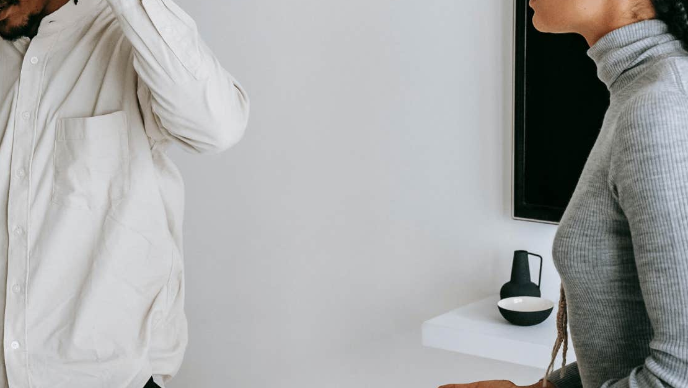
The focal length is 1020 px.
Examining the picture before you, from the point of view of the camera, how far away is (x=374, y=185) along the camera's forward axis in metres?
2.52

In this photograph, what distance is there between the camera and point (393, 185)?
2484 millimetres

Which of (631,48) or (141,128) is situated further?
(141,128)

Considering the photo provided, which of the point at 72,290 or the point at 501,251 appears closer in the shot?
the point at 72,290

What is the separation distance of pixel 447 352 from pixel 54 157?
123cm

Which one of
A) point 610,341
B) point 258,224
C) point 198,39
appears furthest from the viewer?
point 258,224

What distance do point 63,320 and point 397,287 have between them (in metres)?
1.16

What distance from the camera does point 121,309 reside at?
1481mm

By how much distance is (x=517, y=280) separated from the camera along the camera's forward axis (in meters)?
2.18

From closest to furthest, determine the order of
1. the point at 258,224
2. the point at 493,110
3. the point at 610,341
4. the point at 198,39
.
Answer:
1. the point at 610,341
2. the point at 198,39
3. the point at 493,110
4. the point at 258,224

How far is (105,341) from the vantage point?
1.47m

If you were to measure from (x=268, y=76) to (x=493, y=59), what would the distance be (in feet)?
2.18

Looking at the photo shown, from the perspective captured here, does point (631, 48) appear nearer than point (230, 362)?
Yes

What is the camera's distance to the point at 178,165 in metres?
2.88

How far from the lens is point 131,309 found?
1491mm

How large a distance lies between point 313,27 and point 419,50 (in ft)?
1.05

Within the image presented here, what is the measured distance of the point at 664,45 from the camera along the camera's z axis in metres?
1.02

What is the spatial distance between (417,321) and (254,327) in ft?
1.76

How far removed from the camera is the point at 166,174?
156cm

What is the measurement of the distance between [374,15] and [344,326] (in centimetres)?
79

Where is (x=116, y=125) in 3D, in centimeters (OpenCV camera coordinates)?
(-33, -10, 147)

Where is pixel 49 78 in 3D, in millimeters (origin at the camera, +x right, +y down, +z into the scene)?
(-441, -173, 1516)

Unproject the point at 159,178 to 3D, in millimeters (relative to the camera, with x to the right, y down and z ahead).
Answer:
(-281, -24, 1542)
